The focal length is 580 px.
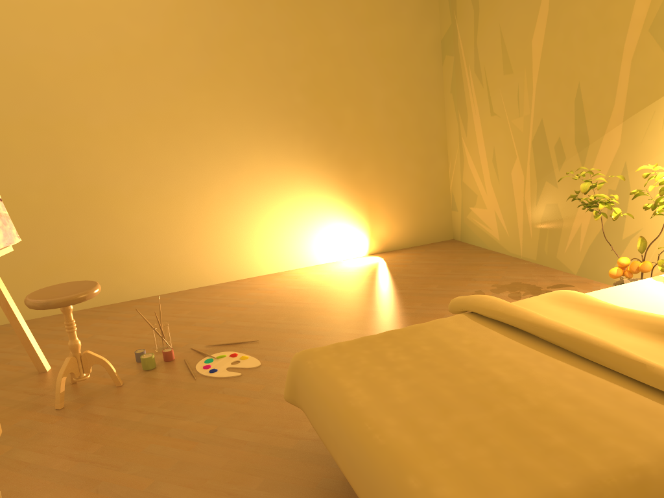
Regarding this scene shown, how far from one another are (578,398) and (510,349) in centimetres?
37

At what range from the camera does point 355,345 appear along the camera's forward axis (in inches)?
81.5

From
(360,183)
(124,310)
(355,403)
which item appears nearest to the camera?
(355,403)

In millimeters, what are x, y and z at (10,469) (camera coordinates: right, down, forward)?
(-1294, 885, 2311)

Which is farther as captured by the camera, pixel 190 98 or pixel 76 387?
pixel 190 98

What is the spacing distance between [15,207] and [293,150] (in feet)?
7.05

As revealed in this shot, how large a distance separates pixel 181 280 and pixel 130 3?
2126mm

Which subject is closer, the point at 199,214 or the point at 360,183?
the point at 199,214

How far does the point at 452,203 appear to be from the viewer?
5.38 m

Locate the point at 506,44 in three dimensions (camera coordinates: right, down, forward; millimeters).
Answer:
(1293, -1514, 4256)

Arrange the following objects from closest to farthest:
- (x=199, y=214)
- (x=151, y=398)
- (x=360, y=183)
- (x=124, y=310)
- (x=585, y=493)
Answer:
(x=585, y=493), (x=151, y=398), (x=124, y=310), (x=199, y=214), (x=360, y=183)

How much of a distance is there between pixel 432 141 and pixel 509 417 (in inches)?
159

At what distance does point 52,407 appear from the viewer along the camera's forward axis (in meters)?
2.83

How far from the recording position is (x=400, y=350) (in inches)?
78.4

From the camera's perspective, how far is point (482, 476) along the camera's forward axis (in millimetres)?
1266

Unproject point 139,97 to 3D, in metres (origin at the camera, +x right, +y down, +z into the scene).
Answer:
(-1.46, -1.15, 4.35)

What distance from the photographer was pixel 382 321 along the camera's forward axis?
11.5 ft

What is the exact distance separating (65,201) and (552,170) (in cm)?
356

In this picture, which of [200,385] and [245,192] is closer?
[200,385]

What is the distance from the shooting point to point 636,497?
3.94ft

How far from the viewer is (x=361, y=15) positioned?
4.81 m

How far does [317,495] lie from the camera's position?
1942 mm

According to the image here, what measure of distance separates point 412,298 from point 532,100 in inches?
65.6
